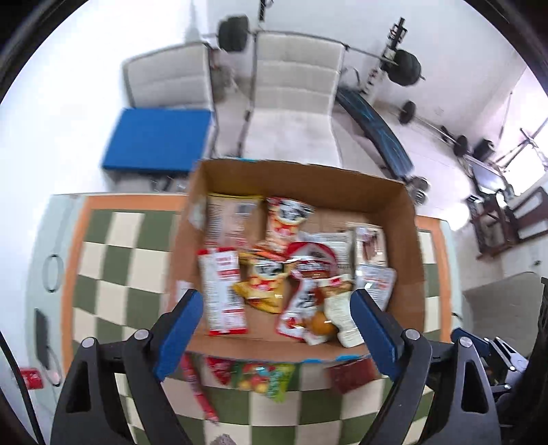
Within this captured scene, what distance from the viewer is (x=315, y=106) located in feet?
3.06

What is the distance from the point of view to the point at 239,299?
305 millimetres

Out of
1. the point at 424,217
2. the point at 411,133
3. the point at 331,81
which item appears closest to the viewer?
the point at 424,217

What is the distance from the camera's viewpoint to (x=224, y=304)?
30.1cm

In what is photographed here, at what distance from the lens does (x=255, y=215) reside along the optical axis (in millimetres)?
352

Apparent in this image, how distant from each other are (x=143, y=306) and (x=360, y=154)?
5.432 ft

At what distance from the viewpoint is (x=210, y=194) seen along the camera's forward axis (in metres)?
0.34

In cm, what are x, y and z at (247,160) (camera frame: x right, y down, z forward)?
(-4.1, -10.4, 28.5)

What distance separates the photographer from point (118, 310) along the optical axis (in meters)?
0.29

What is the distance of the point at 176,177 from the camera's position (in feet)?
2.42

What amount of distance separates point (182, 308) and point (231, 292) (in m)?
0.22

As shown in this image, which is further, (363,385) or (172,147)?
(172,147)

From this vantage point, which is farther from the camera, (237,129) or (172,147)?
(237,129)

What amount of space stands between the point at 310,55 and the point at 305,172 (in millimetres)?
808

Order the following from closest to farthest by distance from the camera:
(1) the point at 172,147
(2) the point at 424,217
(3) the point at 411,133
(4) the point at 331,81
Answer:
(2) the point at 424,217, (1) the point at 172,147, (4) the point at 331,81, (3) the point at 411,133

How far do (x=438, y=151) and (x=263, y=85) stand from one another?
6.769 ft

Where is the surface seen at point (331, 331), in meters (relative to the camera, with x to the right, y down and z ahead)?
(0.084, 0.149, 0.288)

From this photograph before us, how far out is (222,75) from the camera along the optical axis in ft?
4.72

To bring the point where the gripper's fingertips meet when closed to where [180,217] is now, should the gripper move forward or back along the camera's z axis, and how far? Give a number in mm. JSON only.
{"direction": "forward", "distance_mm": 115}

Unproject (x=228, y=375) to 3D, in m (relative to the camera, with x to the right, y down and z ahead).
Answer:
(-0.073, 0.218, 0.263)

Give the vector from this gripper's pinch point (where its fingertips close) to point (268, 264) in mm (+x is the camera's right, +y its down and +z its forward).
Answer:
(-11, 11, 174)

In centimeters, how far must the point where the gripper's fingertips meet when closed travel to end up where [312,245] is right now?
19.9

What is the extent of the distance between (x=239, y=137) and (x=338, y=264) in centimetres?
134.3

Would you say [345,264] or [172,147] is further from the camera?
[172,147]

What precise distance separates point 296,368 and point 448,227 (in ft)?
1.66

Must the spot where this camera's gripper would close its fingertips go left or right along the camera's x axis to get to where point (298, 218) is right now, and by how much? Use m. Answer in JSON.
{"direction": "right", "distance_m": 0.037}

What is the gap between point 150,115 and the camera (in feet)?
2.23
